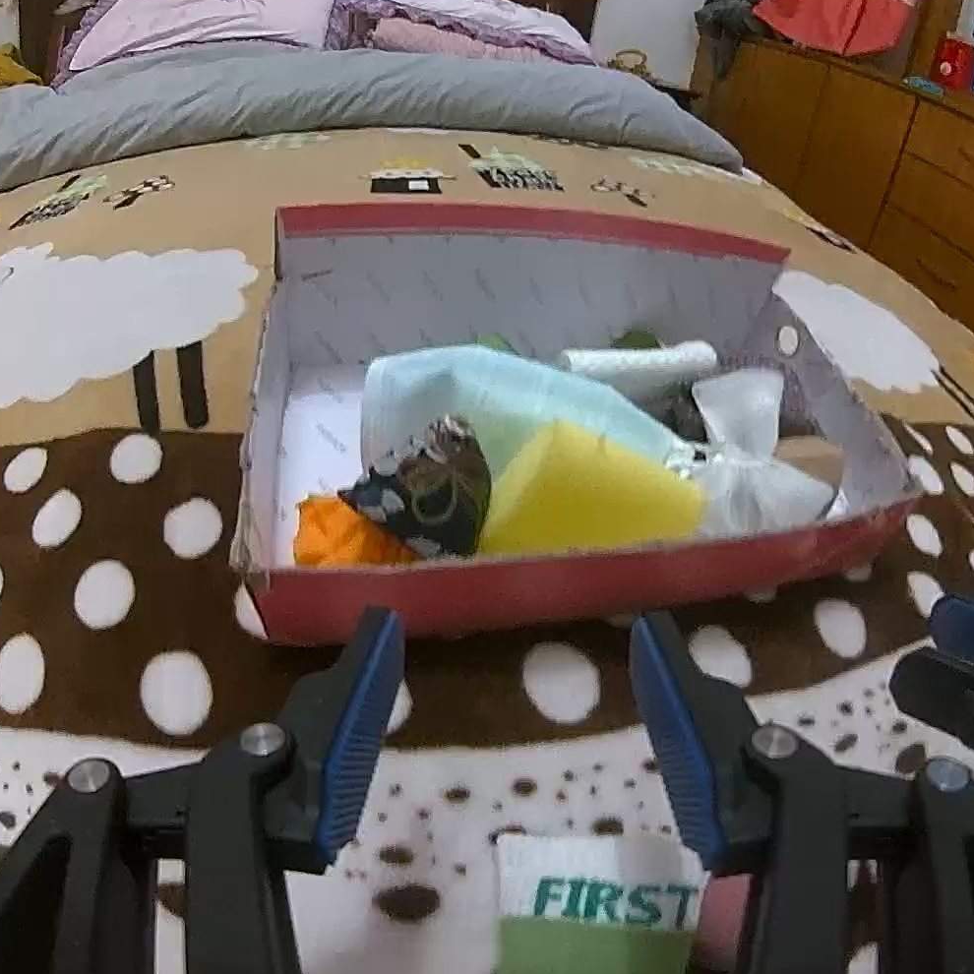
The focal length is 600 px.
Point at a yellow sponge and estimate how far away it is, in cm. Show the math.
Location: (573, 487)
Endpoints: (490, 491), (681, 477)
Apparent size = √((681 − 490)² + (491 − 477)²) = 192 px
Actual size ≈ 6.4 cm
Depth = focal length × actual size / apparent size = 600 × 6.4 / 192 = 20.0 cm
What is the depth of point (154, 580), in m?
0.195
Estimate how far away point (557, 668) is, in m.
0.202
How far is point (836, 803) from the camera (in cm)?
6.1
